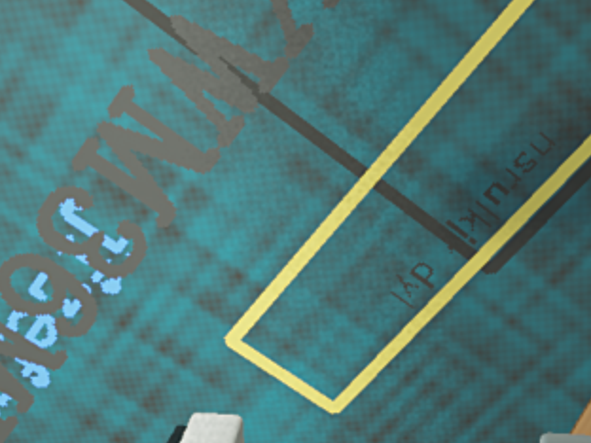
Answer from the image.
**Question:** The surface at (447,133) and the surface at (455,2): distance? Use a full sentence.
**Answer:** From the surface at (447,133) to the surface at (455,2) it is 2.4 centimetres.

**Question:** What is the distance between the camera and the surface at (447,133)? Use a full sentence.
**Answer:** Seen from the camera, the surface at (447,133) lies at a depth of 14.7 centimetres.

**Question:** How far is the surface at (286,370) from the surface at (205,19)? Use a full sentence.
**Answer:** The real-world distance between the surface at (286,370) and the surface at (205,19) is approximately 7.7 centimetres.

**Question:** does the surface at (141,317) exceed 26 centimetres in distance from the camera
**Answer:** Nope

